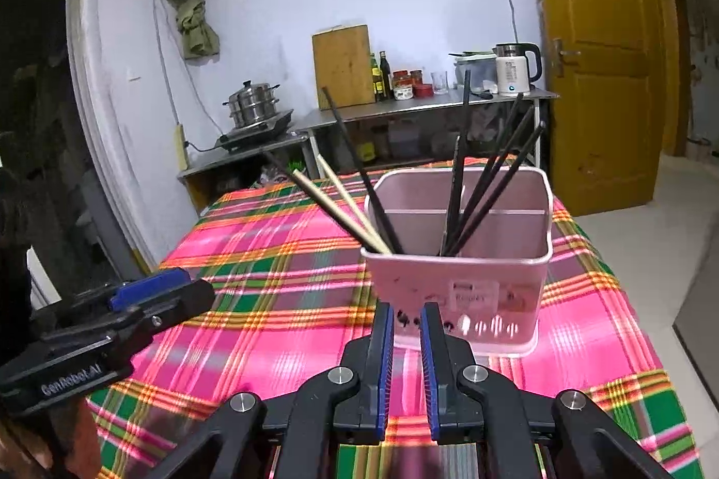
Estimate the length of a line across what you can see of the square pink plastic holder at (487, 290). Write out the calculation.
Actual size: about 13.6 cm
Opposite edges: (365, 261), (548, 261)
Apparent size = 548 - 365 = 183 px
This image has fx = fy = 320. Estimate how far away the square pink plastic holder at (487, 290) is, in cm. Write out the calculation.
Distance from the camera = focal length * actual size / apparent size = 320 * 13.6 / 183 = 23.8 cm
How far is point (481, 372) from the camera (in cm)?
7.9
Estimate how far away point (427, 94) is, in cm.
149.5
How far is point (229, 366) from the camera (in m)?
0.292
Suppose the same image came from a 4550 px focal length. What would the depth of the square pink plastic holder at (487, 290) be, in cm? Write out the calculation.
Distance from the camera = focal length * actual size / apparent size = 4550 * 13.6 / 183 = 338.1 cm
